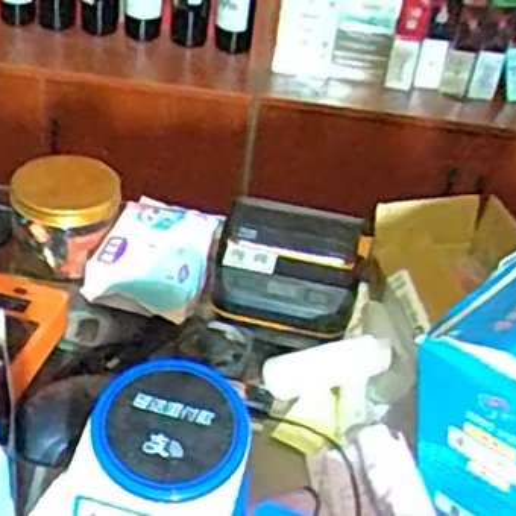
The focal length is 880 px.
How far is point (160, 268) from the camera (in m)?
0.661
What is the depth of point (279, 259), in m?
0.637
